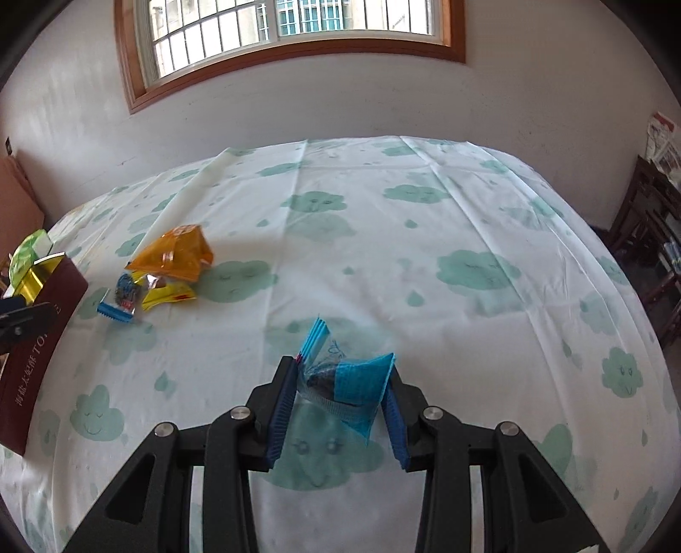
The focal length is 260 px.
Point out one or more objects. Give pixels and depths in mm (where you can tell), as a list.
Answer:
- tin [38, 340]
- blue-wrapped snack [358, 383]: 97 mm

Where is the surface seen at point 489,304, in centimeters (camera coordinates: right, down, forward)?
(10.3, 0.7, 15.3)

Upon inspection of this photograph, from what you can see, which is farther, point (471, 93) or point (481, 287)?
point (471, 93)

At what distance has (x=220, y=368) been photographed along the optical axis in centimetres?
13.7

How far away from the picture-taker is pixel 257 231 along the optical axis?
0.225 meters

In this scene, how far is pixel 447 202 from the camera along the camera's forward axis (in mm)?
241

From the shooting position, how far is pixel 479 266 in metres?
0.177

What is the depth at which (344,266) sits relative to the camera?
7.28 inches

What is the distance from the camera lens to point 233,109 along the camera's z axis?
2.760 feet

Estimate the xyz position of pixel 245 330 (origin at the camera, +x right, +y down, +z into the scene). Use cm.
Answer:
(-5.5, 2.3, 15.4)

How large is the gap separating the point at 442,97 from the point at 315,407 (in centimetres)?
115.8

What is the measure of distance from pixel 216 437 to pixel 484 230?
246mm

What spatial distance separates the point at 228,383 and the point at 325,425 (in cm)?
5.9

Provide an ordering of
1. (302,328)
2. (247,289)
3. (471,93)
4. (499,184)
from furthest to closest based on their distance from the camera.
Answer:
1. (471,93)
2. (499,184)
3. (247,289)
4. (302,328)

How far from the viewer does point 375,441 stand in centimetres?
10.7

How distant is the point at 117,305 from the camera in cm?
17.8

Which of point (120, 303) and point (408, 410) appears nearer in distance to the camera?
point (408, 410)

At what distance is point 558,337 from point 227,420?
0.195 m
